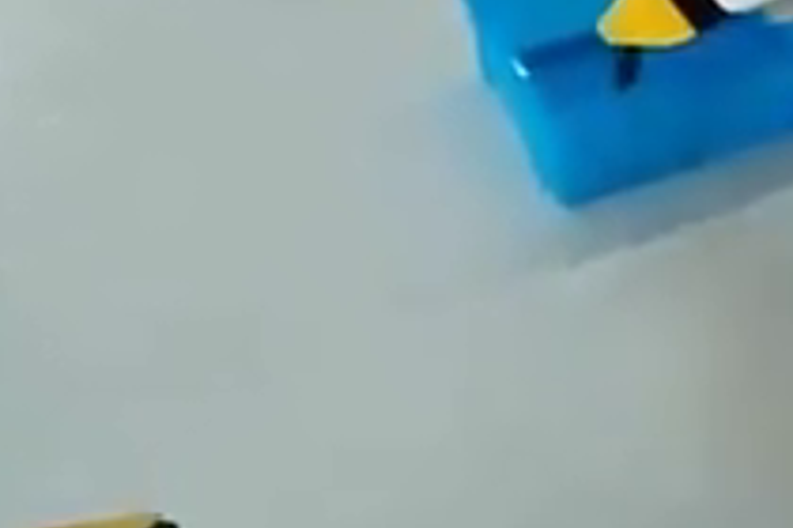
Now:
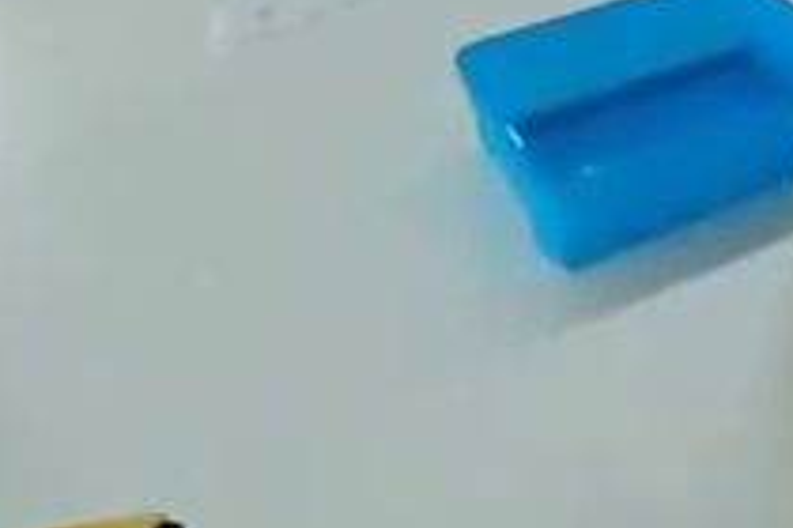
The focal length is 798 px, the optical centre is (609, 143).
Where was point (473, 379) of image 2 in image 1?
[463, 315]
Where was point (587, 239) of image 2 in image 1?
[587, 175]
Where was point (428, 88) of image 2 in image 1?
[428, 16]
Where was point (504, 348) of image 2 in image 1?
[496, 285]
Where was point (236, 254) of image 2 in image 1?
[218, 178]
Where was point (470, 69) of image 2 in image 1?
out of view
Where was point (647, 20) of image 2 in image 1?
out of view
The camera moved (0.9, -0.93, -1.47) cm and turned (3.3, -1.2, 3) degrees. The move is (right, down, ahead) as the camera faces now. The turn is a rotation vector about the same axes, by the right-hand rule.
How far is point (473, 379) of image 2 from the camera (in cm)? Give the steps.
In image 1: (463, 315)
Lens distortion: too large to triangulate
Estimated depth ≈ 30.5 cm
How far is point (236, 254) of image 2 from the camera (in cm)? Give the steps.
In image 1: (218, 178)
Lens distortion: too large to triangulate
Estimated depth ≈ 36.5 cm
